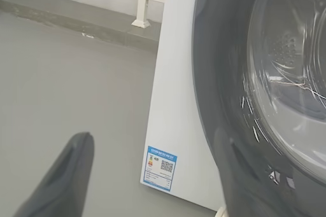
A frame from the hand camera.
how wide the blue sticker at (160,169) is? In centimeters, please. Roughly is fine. 7cm.
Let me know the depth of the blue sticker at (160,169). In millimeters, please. 662mm.
